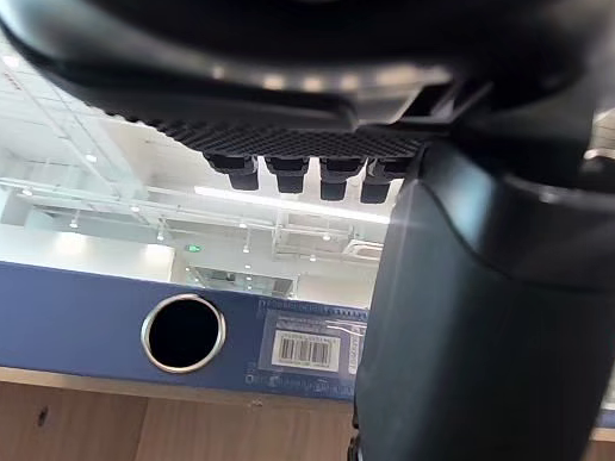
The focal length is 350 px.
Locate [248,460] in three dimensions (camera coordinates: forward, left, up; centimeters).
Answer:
(42.8, 7.1, -27.9)

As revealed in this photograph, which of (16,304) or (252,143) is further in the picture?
(16,304)

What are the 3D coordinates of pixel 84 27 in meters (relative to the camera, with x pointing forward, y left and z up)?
(0.046, 0.029, 0.026)

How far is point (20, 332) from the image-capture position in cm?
19.9

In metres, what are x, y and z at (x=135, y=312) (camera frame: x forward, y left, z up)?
(0.209, 0.101, -0.048)

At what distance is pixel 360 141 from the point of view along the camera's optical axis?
72 mm

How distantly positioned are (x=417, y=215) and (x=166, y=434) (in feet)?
1.570

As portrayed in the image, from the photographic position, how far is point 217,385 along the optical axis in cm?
19.9

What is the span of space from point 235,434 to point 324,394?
0.965ft

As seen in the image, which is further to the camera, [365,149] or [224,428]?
[224,428]

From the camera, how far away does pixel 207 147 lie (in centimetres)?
8.6

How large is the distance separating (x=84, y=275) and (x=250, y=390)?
0.121m

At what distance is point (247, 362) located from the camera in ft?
0.679

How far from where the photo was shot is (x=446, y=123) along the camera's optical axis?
0.183ft

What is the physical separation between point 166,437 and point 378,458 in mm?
454

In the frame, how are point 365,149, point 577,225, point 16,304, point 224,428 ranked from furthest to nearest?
1. point 224,428
2. point 16,304
3. point 365,149
4. point 577,225

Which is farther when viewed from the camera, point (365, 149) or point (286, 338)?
point (286, 338)

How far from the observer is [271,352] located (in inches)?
8.31

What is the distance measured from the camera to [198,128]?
69mm

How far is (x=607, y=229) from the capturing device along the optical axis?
0.042 metres

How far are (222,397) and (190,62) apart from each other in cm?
19.2

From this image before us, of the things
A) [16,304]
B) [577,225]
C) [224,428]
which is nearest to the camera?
[577,225]

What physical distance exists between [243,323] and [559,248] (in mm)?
192
